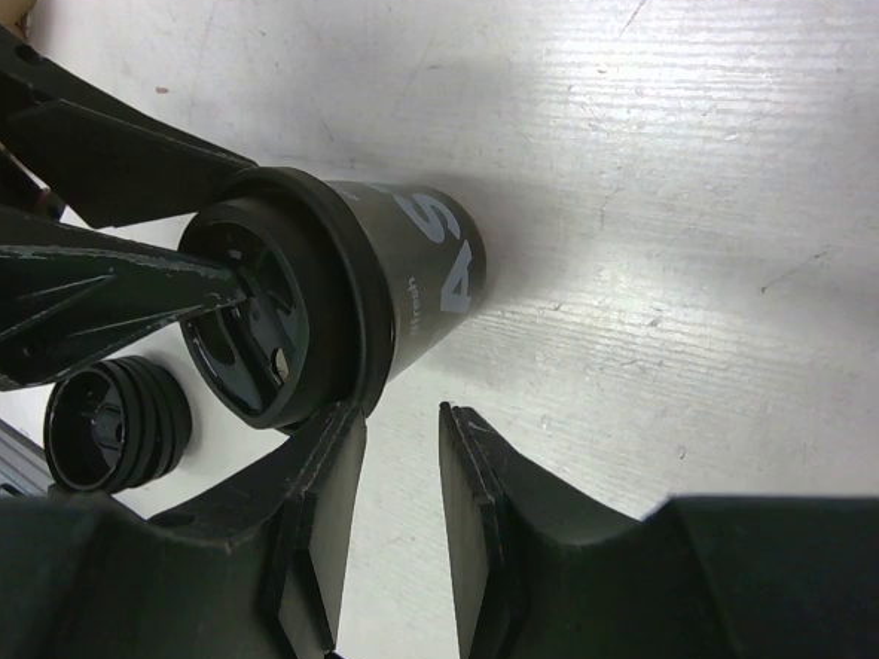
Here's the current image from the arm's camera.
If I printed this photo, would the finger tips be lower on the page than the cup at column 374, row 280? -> yes
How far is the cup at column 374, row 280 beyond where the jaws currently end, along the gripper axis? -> about 0.025 meters
